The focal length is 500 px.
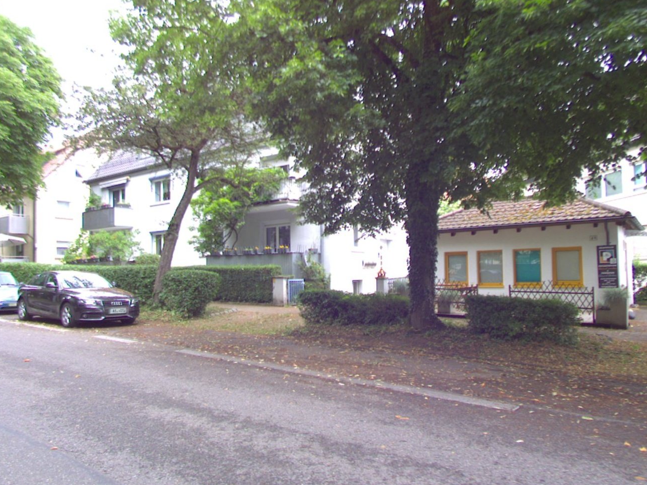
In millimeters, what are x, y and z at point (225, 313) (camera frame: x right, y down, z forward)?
(-2990, 2117, 15099)

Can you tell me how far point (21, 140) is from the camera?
24337 mm

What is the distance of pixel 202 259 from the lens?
22.6 m

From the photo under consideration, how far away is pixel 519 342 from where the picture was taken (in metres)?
8.64

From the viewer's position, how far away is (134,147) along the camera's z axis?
1550 centimetres

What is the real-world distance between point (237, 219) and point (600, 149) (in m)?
16.2

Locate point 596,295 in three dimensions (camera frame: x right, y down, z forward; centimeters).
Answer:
(797, 151, 1463)

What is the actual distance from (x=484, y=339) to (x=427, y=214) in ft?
8.20

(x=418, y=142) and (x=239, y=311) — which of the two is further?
(x=239, y=311)

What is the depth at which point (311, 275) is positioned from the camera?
19.5 metres

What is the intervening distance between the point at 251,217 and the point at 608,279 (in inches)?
562

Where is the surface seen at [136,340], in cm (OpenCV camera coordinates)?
(-381, 196, 1005)

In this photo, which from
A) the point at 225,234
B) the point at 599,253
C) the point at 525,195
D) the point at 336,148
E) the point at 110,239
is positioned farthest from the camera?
the point at 110,239

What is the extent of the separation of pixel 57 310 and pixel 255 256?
8410mm

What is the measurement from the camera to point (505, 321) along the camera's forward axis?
8.90m

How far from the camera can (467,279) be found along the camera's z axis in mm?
16878

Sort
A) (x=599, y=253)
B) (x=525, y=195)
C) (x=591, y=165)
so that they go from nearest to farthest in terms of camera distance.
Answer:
1. (x=591, y=165)
2. (x=525, y=195)
3. (x=599, y=253)

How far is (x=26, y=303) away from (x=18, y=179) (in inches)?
562

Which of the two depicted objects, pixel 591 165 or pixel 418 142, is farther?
pixel 591 165

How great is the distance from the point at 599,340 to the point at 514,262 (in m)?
6.95

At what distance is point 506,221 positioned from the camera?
16.2 metres

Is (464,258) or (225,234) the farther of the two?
(225,234)

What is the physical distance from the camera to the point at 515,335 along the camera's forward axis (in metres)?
8.67
